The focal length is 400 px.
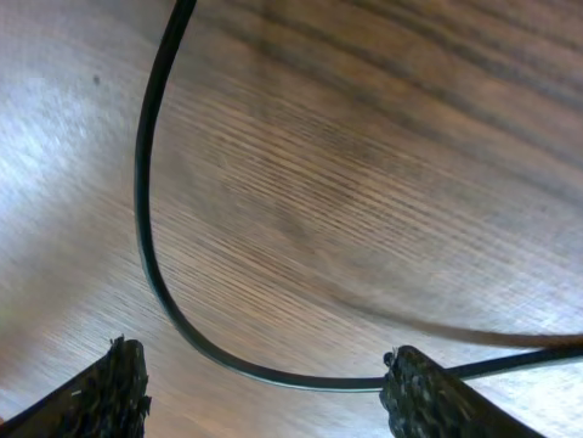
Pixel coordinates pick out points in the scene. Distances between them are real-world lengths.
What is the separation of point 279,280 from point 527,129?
0.301 ft

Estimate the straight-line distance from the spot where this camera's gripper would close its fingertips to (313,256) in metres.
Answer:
0.05

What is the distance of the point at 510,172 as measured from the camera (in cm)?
11.2

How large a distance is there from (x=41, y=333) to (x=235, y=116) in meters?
0.17

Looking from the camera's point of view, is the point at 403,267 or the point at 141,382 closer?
the point at 141,382

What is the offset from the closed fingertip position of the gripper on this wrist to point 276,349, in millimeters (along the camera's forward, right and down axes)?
(68, -1, 19)

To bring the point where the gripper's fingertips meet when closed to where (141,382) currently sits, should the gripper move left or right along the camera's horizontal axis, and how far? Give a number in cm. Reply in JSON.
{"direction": "left", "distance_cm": 3.1}

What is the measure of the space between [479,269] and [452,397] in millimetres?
66

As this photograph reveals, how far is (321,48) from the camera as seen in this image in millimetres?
113

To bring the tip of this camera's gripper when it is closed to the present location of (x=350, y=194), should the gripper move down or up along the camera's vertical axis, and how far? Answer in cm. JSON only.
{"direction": "up", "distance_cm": 4.2}

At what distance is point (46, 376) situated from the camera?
0.738 ft

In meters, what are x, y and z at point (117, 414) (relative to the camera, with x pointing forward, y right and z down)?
(0.078, -0.035, 0.040)

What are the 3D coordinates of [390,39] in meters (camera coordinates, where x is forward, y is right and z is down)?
(0.107, 0.027, -0.048)

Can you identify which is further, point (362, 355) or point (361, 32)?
point (362, 355)

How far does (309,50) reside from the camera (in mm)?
114

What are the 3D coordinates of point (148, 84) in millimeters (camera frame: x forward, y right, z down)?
(129, -48, -45)

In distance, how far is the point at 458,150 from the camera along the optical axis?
11.3 centimetres

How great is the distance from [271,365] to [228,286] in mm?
40

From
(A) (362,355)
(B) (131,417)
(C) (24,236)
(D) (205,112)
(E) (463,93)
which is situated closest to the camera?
(B) (131,417)

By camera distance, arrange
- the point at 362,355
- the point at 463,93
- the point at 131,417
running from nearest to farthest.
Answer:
the point at 131,417 < the point at 463,93 < the point at 362,355

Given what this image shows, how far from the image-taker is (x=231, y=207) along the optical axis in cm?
14.2

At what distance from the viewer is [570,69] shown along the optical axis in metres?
0.10

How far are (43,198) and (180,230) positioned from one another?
0.07 meters

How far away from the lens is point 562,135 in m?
0.10

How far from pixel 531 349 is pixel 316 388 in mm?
79

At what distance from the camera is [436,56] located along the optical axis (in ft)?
0.35

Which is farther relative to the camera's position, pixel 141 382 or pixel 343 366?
pixel 343 366
